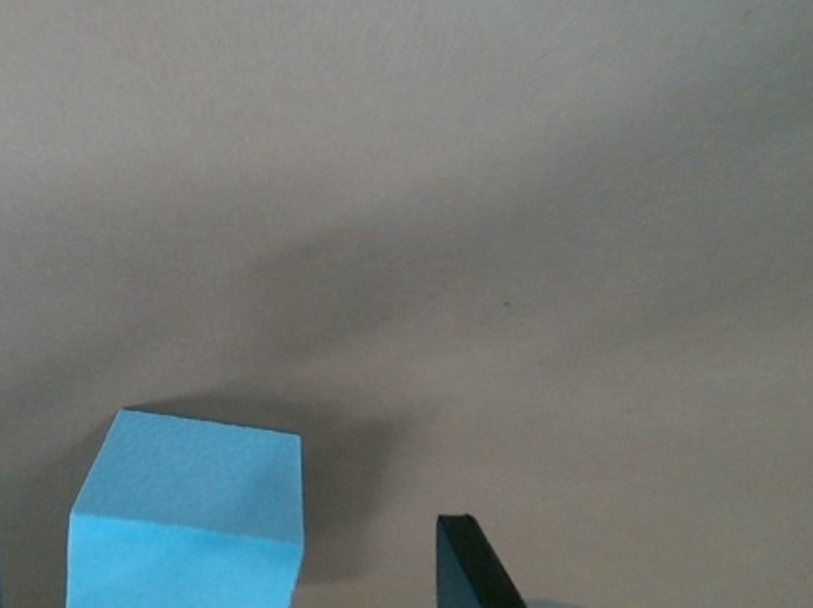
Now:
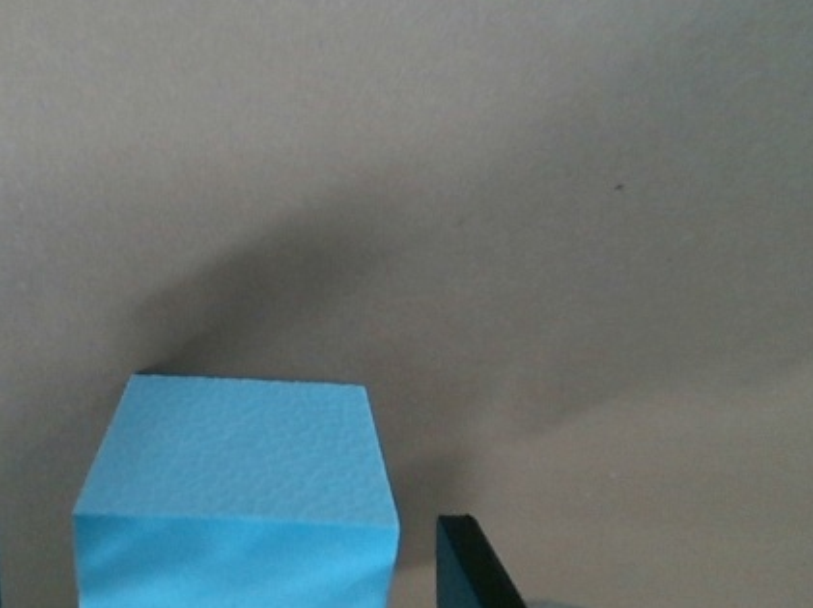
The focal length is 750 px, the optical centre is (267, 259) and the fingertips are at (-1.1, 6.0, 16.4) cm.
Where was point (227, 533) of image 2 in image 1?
[182, 543]
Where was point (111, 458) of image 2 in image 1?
[99, 476]
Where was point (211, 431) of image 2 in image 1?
[177, 461]
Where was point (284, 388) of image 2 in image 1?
[237, 432]
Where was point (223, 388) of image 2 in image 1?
[189, 428]
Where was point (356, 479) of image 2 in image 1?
[279, 508]
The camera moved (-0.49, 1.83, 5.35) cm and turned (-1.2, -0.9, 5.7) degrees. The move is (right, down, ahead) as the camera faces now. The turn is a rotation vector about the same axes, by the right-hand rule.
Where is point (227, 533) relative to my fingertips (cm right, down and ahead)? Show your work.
Same point in image 1: (182, 543)
Lens distortion: small
Without the rotation = (182, 543) rotated by (1.2, 0.9, -5.7) degrees = (222, 531)
Disparity in x = 222 - 227 = -5 px, too small to triangulate
Estimated depth: about 13.2 cm
Right of the camera = (x - centre x) * depth / focal length = (227 - 267) * 13.2 / 750 = -0.7 cm
Down from the camera = (y - centre y) * depth / focal length = (533 - 259) * 13.2 / 750 = 4.8 cm
Offset = (right, down, depth) - fingertips = (-0.7, 4.8, 13.2) - (-1.1, 6.0, 16.4) = (0.4, -1.2, -3.2) cm
Would the fingertips close on that exact spot? maybe
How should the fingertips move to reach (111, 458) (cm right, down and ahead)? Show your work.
Same point in image 1: (99, 476)
Lens distortion: small
Without the rotation = (99, 476) rotated by (1.2, 0.9, -5.7) degrees = (134, 473)
Disparity in x = 134 - 111 = 23 px
Pixels from centre = 134 - 267 = -133 px
Depth = (focal length * move right - pixels from centre * move ahead) / disparity = (750 * (-0.49) - (-133) * 5.35) / 23 = (-367.5 - (-711.55)) / 23 = 344.05 / 23 = 15.0 cm
Right of the camera = (x - centre x) * depth / focal length = (111 - 267) * 15.0 / 750 = -3.1 cm
Down from the camera = (y - centre y) * depth / focal length = (458 - 259) * 15.0 / 750 = 4.0 cm
Offset = (right, down, depth) - fingertips = (-3.1, 4.0, 15.0) - (-1.1, 6.0, 16.4) = (-2.0, -2.0, -1.4) cm
Would the fingertips close on that exact spot? no
